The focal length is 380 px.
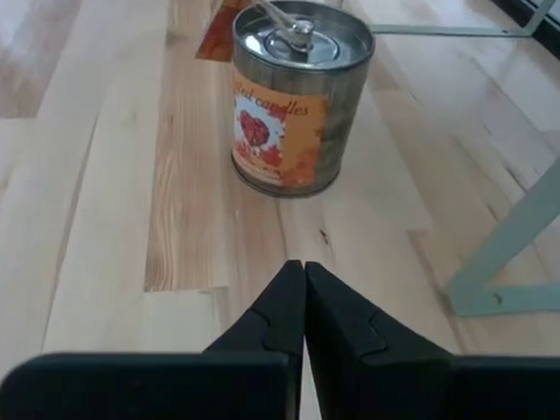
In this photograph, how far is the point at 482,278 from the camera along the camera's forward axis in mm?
179

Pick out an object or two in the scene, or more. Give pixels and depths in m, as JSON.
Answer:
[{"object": "tin", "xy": [300, 95], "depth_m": 0.186}]

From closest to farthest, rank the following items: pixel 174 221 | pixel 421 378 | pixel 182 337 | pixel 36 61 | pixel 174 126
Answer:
pixel 421 378 < pixel 182 337 < pixel 174 221 < pixel 174 126 < pixel 36 61

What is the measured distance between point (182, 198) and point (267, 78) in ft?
0.297

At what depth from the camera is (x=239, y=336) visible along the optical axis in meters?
0.063

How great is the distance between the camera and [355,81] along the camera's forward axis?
19.1 cm

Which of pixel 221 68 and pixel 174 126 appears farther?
pixel 221 68

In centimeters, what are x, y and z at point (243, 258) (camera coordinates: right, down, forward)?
(-2.0, 2.6, 20.8)

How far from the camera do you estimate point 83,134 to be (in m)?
0.258

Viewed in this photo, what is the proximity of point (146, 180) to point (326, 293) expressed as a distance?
0.612ft

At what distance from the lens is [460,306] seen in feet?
0.638

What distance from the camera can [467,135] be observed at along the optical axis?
11.88 inches

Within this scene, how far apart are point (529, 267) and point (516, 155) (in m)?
0.105

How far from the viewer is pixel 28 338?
6.61 inches

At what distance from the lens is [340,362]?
0.068m

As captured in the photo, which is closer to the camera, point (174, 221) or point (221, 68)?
point (174, 221)

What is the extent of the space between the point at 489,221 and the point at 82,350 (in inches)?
9.52

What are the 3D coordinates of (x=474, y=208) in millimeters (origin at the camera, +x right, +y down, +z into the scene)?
(126, -1, 251)
